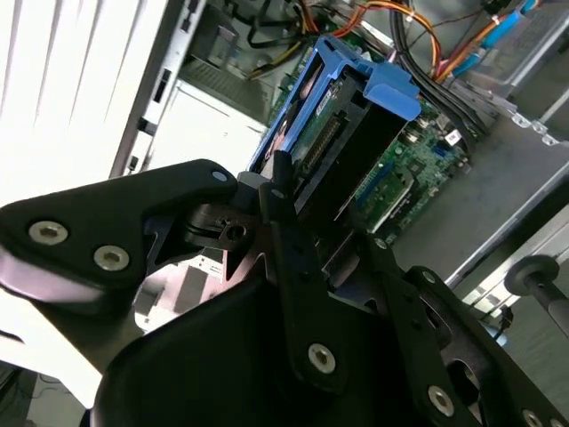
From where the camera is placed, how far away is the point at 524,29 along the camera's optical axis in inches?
11.70

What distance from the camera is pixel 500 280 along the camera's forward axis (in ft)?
1.882

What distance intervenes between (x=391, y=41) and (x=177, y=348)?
0.399m

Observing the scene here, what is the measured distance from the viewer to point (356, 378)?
0.072 meters

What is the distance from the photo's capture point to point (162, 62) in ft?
0.832

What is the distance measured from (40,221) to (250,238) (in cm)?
6.0

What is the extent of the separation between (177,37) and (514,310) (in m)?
2.129

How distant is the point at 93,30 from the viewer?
0.791 feet

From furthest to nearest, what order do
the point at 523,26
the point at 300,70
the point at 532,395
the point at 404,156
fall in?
1. the point at 404,156
2. the point at 300,70
3. the point at 523,26
4. the point at 532,395

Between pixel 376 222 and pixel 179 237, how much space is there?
34.2cm

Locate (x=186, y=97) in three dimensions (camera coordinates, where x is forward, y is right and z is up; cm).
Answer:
(27.6, -7.7, 9.0)

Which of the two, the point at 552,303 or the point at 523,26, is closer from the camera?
the point at 523,26

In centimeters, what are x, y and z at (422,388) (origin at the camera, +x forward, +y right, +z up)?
(7.0, 2.8, -3.5)

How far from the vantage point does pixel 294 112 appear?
166 millimetres

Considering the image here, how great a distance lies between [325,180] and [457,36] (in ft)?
1.202

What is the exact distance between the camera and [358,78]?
127mm

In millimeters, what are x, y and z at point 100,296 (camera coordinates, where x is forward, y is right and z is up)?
(63, -33, -15)

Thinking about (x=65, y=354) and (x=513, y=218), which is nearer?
(x=65, y=354)

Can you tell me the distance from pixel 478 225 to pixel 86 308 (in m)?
0.385

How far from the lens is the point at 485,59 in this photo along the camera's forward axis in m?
0.330

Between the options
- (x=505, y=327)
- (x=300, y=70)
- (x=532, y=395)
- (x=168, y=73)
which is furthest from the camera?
(x=505, y=327)

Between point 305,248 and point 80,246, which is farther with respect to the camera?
point 305,248

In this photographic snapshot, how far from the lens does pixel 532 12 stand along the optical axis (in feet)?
0.975
